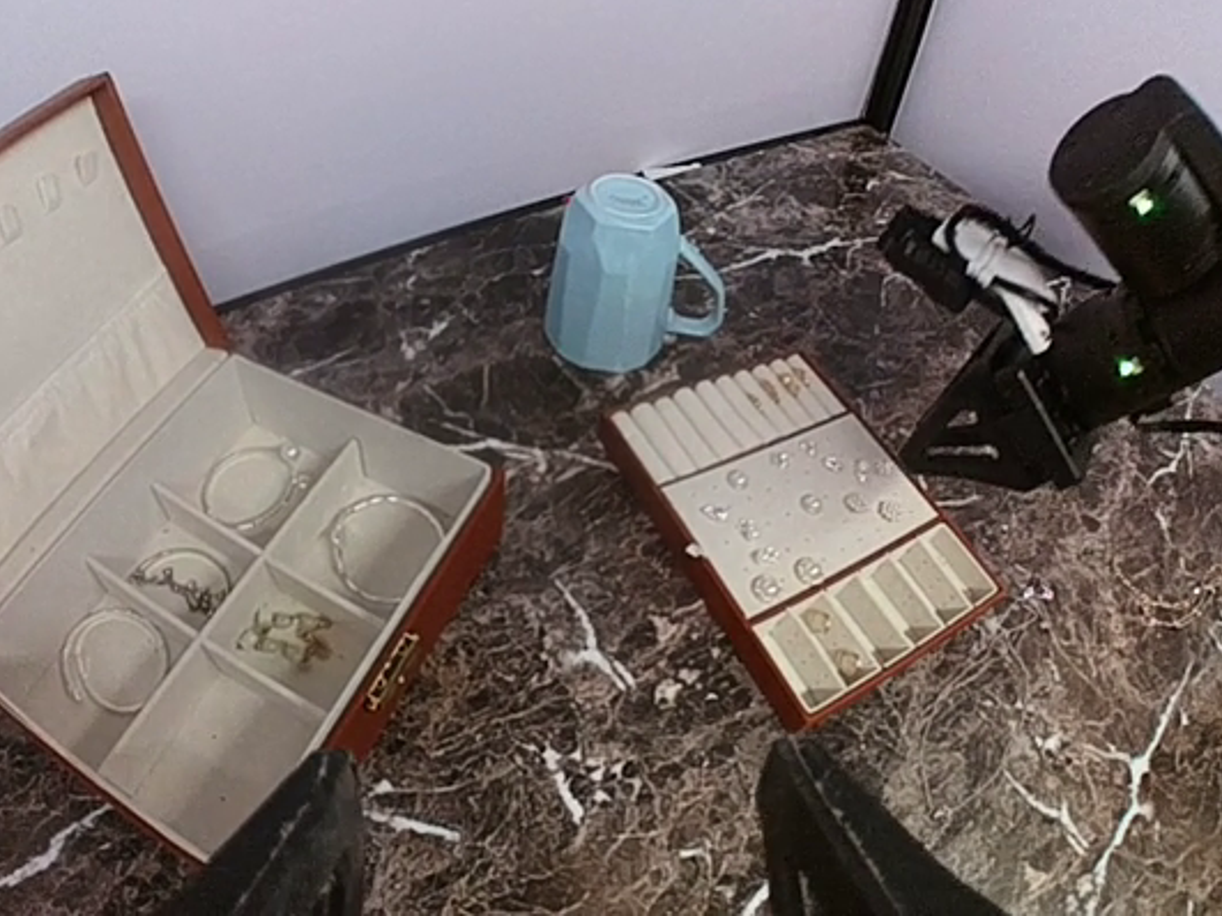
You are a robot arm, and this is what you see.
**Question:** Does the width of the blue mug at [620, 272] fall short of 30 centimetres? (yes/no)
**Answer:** Yes

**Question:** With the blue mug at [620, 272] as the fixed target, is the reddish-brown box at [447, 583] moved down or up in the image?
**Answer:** Up

